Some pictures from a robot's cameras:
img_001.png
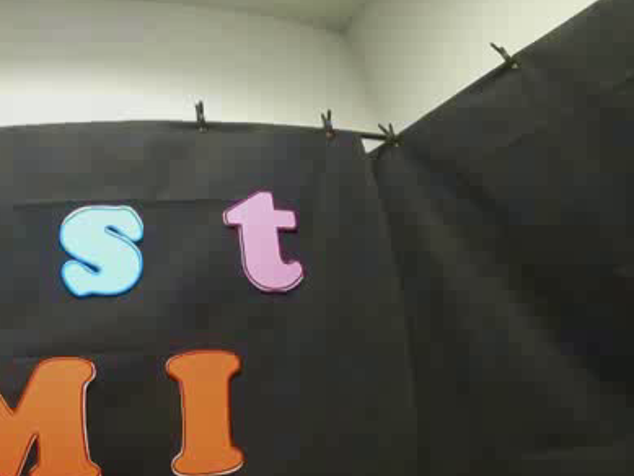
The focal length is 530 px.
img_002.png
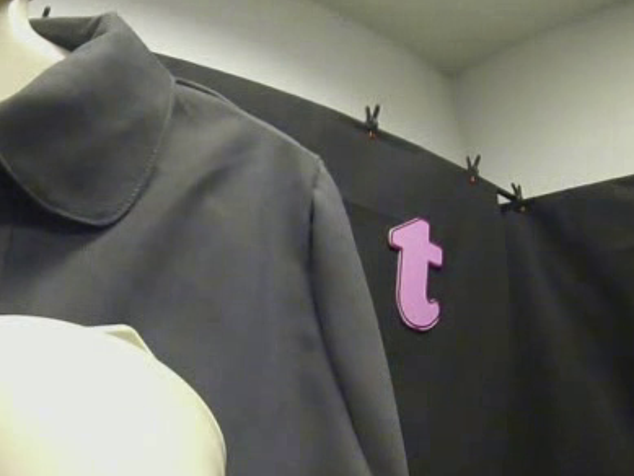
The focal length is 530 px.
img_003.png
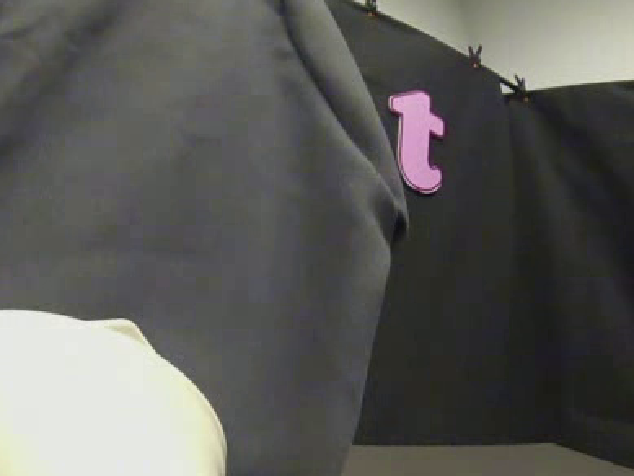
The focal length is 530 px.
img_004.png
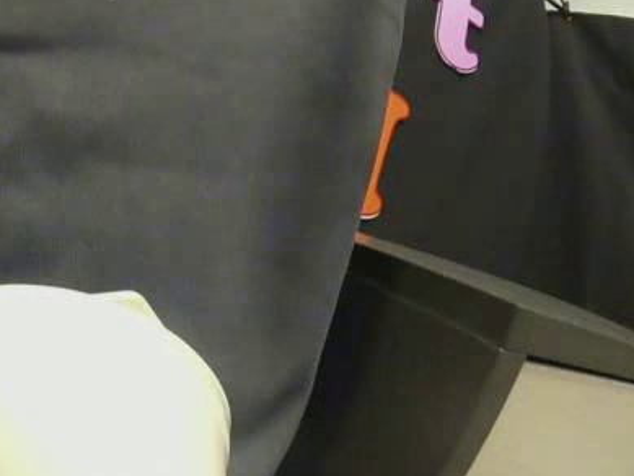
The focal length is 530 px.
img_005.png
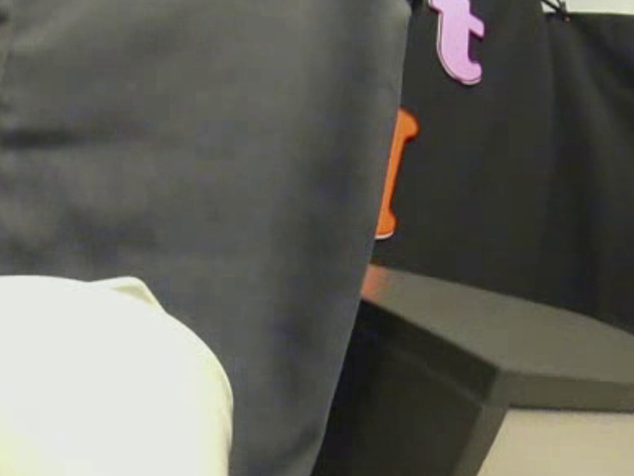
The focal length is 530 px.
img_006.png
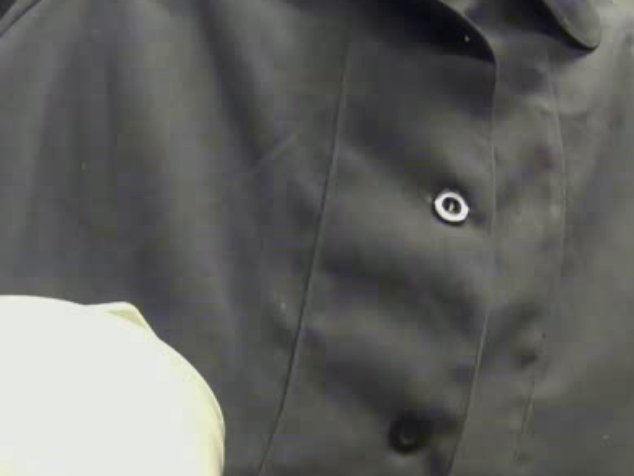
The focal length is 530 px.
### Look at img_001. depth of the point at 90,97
about 1.90 meters

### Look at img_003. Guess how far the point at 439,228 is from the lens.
about 1.31 meters

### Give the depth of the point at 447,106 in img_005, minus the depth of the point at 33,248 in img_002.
1.05 meters

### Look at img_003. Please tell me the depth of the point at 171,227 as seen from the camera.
about 0.20 meters

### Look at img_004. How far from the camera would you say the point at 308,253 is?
about 0.21 meters

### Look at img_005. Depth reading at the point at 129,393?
about 0.11 meters

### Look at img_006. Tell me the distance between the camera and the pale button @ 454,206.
about 0.21 meters

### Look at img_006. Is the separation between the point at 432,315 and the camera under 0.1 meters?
no

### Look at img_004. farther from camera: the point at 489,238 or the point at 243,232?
the point at 489,238

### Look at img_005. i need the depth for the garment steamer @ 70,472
about 0.09 meters

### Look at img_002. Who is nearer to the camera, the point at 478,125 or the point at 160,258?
the point at 160,258

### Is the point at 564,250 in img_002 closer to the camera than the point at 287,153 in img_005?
no

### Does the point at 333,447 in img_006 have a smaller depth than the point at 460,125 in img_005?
yes

